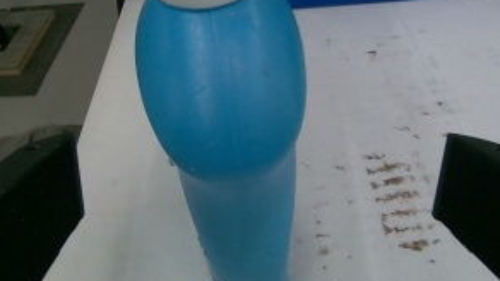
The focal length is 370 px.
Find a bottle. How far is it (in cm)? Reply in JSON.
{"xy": [228, 117], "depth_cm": 10.0}
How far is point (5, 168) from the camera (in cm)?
7.3
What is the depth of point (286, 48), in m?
0.10
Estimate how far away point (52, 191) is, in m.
0.08
